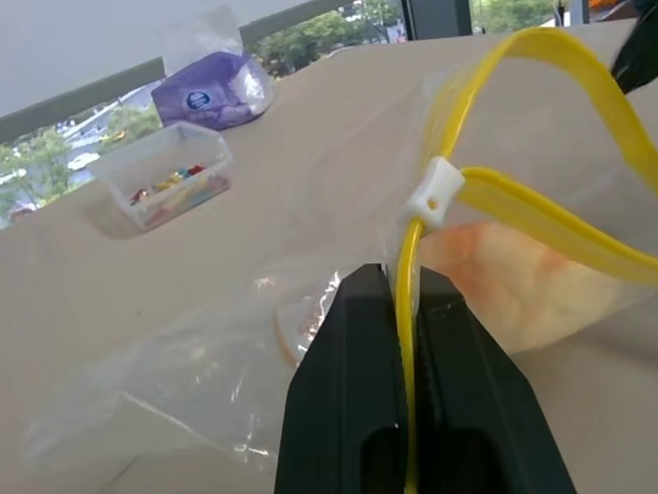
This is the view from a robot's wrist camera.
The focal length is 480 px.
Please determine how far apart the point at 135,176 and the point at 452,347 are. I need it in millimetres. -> 397 millimetres
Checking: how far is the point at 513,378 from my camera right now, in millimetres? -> 63 millimetres
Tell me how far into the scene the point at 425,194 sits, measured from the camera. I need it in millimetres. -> 80 millimetres
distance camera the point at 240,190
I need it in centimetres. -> 37.7 centimetres
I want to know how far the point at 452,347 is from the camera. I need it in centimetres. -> 6.6 centimetres
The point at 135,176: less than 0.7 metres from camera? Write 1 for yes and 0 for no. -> 1
